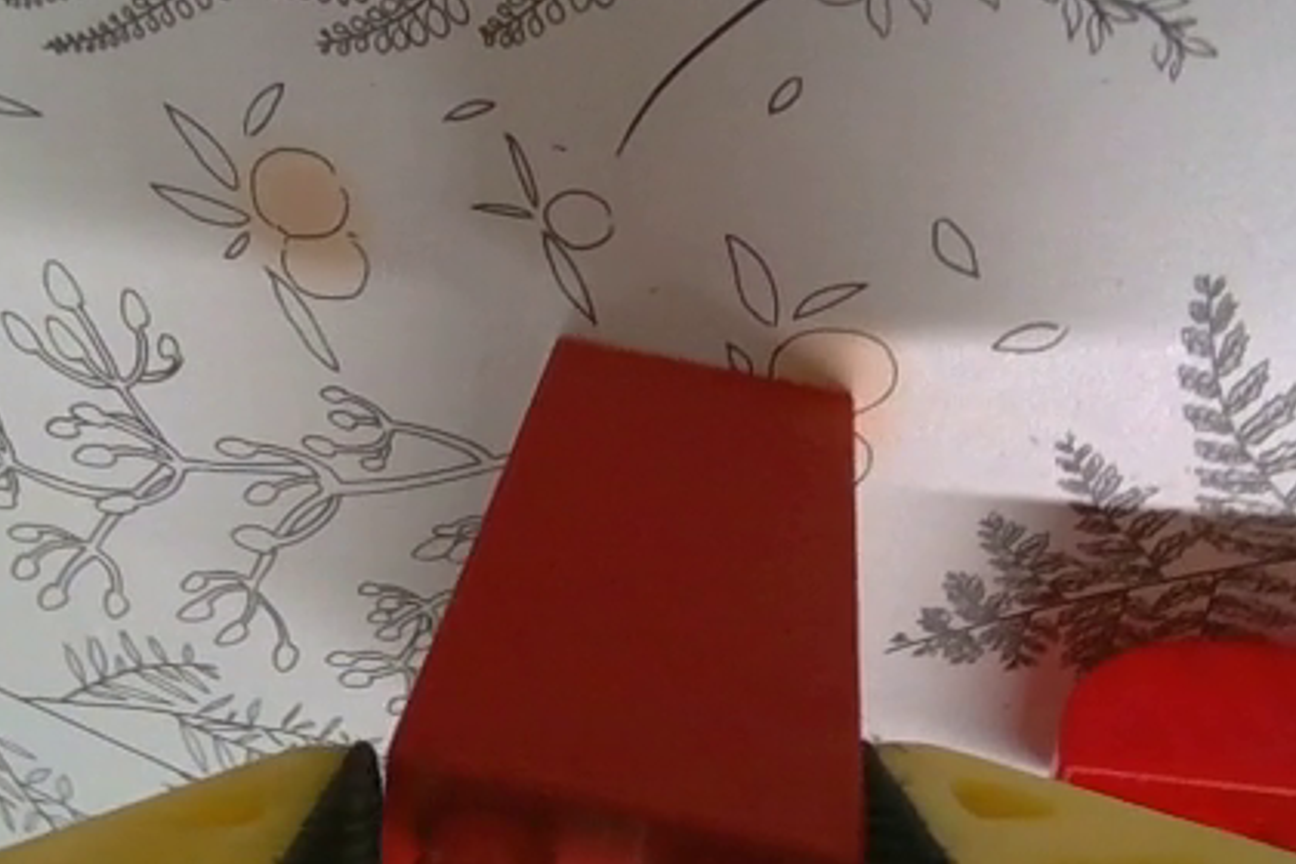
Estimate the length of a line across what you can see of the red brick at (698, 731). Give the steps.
True span ≈ 3.1 cm
Edge pixels: (406, 714), (859, 741)
Span in the image = √((859 − 406)² + (741 − 714)²) = 454 px
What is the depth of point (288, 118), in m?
0.12
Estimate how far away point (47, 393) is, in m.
0.14
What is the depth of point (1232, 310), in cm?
11.3
